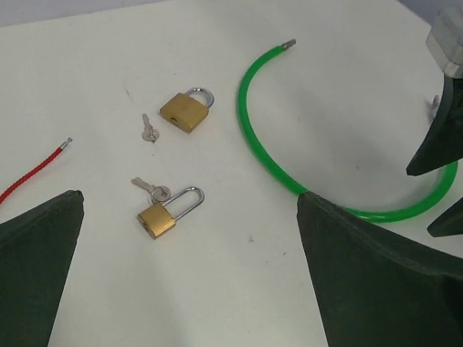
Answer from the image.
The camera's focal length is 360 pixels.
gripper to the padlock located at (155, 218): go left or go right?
Left

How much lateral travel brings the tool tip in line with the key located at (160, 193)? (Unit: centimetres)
3.6 centimetres left

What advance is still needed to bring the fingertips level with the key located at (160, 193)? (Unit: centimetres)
About 13.0 centimetres

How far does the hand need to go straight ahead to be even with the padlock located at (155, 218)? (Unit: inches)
About 3.7 inches

